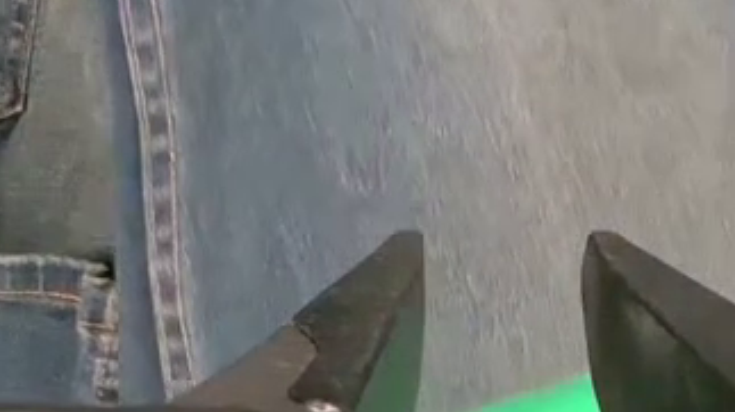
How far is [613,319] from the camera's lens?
0.09 m

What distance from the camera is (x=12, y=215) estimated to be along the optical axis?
0.28m

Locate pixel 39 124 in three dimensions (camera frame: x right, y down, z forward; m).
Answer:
(-0.128, -0.033, 0.296)

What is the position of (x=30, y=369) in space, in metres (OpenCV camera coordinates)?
(-0.111, 0.054, 0.257)

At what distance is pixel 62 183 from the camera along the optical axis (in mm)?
286

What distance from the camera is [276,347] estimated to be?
0.07 meters

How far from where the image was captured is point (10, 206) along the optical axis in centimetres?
28.5

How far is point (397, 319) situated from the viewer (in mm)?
79

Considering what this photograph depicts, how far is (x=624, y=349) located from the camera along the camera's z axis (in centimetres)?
8.7

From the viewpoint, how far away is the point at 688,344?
71 mm

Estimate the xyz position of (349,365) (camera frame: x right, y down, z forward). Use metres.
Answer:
(-0.001, 0.014, 0.068)

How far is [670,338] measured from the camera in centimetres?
7.4
